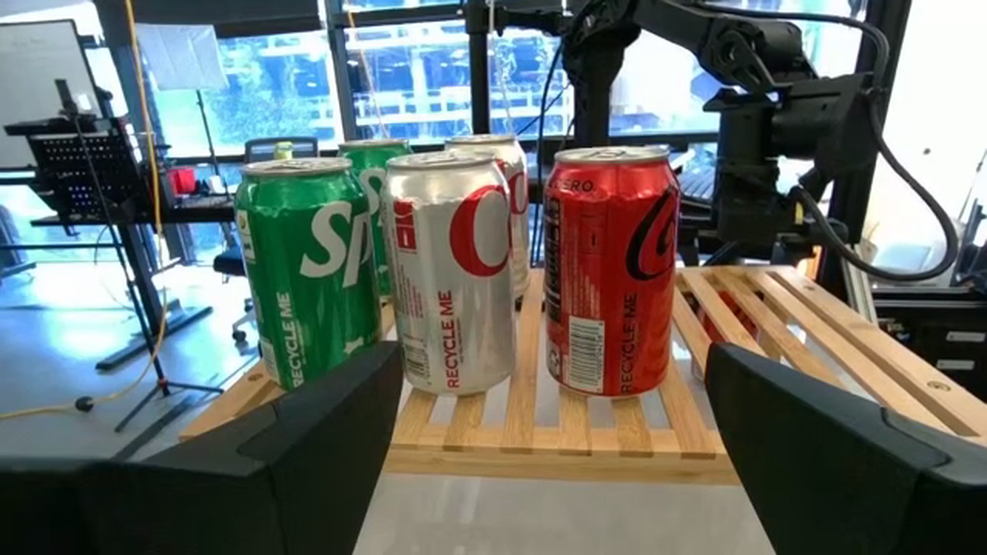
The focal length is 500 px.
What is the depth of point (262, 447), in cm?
6.3
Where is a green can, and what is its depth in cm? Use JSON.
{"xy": [303, 205], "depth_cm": 23.3}
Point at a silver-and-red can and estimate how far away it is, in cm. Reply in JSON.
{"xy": [443, 193], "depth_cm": 22.7}
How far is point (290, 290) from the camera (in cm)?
24.2
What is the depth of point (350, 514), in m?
0.081
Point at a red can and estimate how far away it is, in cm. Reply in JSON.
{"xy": [611, 195], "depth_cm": 21.7}
